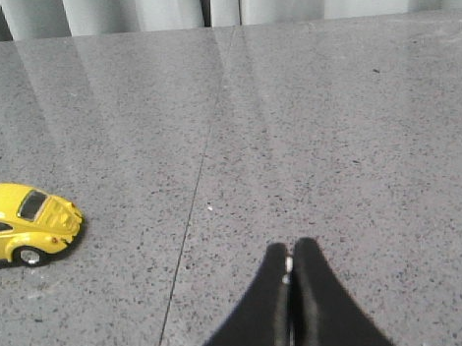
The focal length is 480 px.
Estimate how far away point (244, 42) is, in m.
0.62
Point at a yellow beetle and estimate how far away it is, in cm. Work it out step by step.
Location: (28, 225)
Edge pixels: (30, 186), (30, 265)
Apparent size = 265 − 186 = 79 px
Actual size ≈ 5.0 cm
Depth = focal length × actual size ÷ apparent size = 480 × 5.0 ÷ 79 = 30.4 cm
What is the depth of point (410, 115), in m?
0.44
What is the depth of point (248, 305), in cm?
8.4
